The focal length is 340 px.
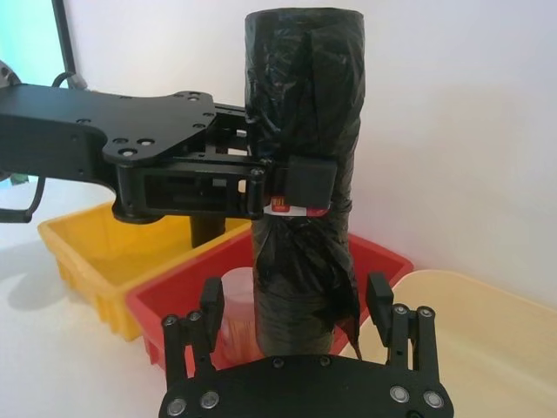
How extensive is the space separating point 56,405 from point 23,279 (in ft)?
0.59

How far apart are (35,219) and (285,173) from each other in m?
0.52

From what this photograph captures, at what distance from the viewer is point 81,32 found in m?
0.68

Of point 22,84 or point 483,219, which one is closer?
point 22,84

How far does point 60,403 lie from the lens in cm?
28.4

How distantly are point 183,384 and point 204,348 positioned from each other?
0.086 feet

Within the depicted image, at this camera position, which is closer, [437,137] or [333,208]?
[333,208]

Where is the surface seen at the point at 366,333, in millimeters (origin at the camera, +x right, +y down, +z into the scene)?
(71, 103, 279)

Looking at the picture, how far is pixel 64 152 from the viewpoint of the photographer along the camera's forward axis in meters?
0.13

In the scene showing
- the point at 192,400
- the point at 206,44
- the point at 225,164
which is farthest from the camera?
the point at 206,44

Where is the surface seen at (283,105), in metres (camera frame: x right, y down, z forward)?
(0.001, -0.037, 0.123)

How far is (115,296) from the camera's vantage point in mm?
299

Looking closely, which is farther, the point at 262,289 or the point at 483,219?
the point at 483,219

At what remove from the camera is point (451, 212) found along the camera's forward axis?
34.5 centimetres

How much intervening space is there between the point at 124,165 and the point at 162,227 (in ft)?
1.27

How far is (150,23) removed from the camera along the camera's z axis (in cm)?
53.6

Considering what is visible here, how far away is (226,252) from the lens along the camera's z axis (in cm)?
37.2

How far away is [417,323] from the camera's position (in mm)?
141

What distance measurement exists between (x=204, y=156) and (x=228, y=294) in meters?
0.18

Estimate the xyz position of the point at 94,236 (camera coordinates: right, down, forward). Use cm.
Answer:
(-23.4, 3.5, 42.9)

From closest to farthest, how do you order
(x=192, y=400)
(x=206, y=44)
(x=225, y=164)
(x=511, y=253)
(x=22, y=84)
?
(x=192, y=400) < (x=225, y=164) < (x=22, y=84) < (x=511, y=253) < (x=206, y=44)

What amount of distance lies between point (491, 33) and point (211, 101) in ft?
0.81

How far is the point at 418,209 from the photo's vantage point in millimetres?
368
